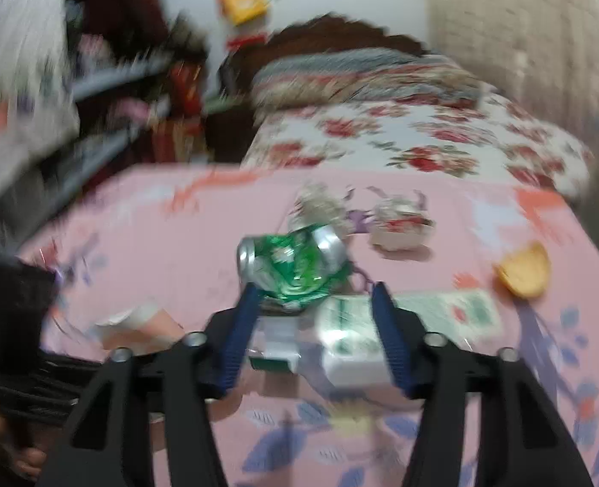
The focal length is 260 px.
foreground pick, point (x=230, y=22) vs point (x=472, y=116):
Point (x=472, y=116)
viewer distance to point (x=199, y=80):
1.84 metres
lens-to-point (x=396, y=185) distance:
0.41 metres
